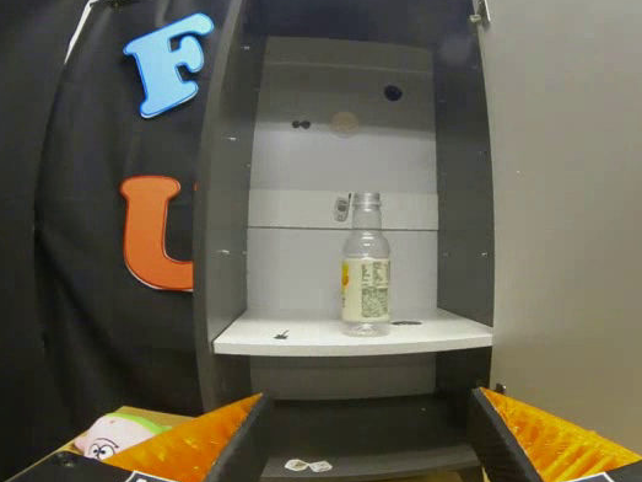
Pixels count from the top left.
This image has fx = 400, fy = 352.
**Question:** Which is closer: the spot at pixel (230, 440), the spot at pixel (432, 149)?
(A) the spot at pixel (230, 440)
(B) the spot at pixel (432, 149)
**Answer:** A

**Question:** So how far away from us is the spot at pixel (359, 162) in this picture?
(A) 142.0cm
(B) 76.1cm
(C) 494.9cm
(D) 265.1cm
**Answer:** B

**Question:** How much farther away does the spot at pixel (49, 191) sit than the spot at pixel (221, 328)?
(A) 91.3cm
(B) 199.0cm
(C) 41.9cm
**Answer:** C

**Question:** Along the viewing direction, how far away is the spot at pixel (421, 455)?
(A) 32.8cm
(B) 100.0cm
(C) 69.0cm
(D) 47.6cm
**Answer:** D

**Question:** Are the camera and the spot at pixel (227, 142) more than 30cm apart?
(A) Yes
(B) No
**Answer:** A

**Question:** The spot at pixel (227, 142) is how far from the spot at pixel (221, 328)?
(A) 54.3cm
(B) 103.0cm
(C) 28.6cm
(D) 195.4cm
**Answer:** C

